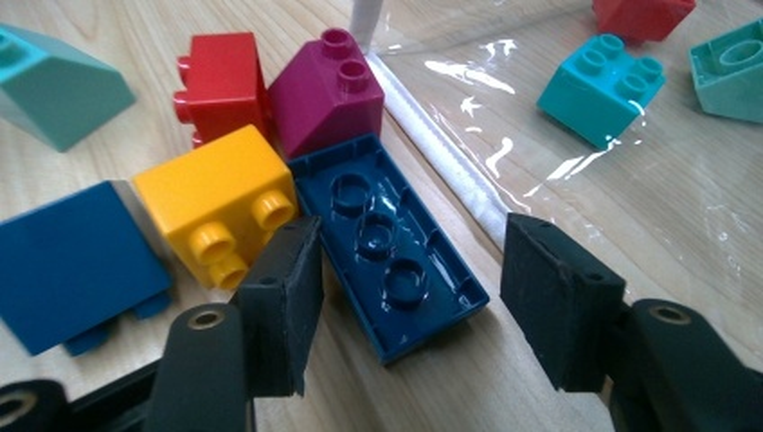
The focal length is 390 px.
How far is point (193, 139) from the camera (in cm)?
12.1
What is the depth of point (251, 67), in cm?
11.3
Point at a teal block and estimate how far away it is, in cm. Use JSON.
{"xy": [727, 58], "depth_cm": 16.0}
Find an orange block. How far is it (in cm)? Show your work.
Position in the image: (218, 197)
Edges: (168, 240), (290, 174)
Size in the image = sqrt((290 - 168)^2 + (240 - 174)^2) = 139 px
Actual size ≈ 3.1 cm
Distance from the camera = focal length * actual size / size in the image = 390 * 3.1 / 139 = 8.7 cm
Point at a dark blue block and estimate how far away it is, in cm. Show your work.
Position in the image: (414, 292)
Edges: (334, 265), (427, 213)
Size in the image = sqrt((427 - 334)^2 + (265 - 213)^2) = 107 px
Actual size ≈ 3.0 cm
Distance from the camera = focal length * actual size / size in the image = 390 * 3.0 / 107 = 10.9 cm
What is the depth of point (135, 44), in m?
0.163
